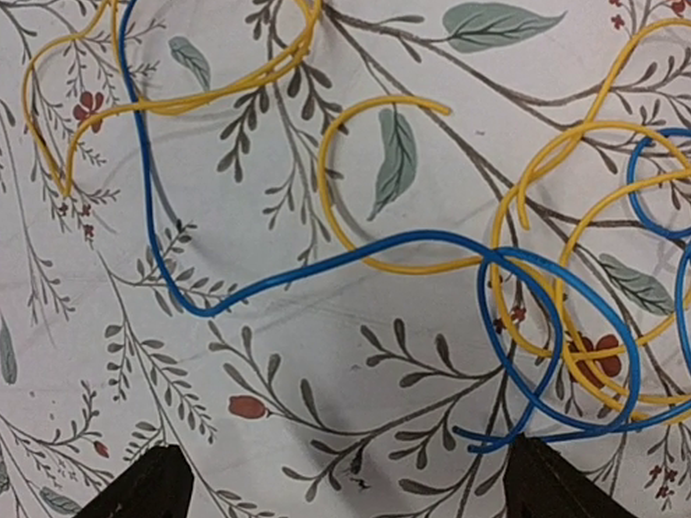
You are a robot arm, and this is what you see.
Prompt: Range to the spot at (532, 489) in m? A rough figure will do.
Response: 0.08 metres.

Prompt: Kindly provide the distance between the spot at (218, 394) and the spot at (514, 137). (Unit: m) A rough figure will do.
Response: 0.10 metres.

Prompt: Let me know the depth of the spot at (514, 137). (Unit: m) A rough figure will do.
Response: 0.11 metres.

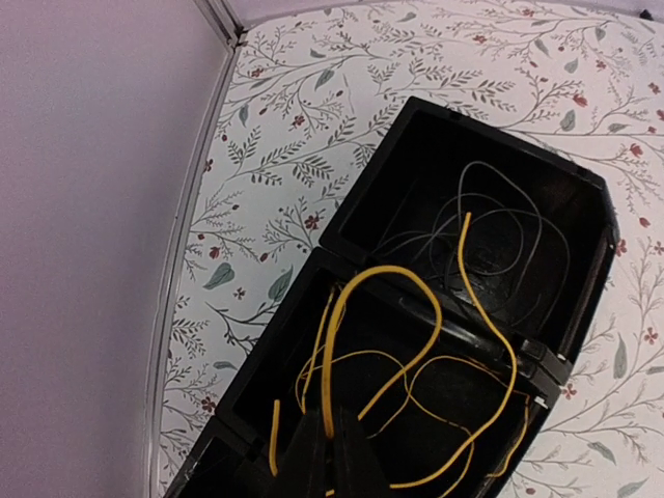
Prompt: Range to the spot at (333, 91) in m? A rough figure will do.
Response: 0.34 metres.

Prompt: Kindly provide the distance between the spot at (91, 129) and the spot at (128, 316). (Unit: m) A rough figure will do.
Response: 0.19 metres.

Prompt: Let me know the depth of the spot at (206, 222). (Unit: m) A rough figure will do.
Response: 0.33 metres.

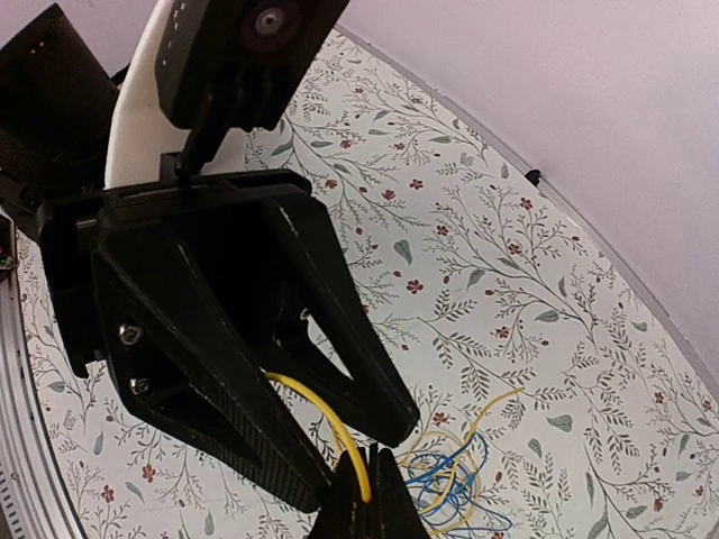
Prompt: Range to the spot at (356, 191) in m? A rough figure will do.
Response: 0.47 metres.

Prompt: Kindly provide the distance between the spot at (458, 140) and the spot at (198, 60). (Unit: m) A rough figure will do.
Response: 0.49 metres.

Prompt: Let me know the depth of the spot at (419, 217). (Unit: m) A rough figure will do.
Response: 0.45 metres.

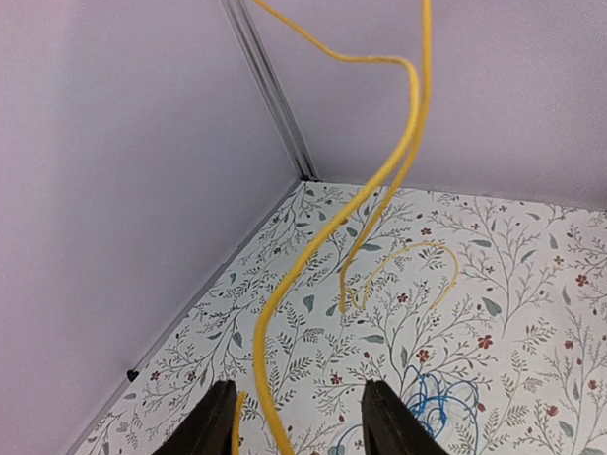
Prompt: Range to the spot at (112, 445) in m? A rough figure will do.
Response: 0.37 metres.

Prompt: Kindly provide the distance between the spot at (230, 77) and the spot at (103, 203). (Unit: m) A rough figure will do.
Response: 0.33 metres.

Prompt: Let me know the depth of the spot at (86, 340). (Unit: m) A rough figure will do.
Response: 0.43 metres.

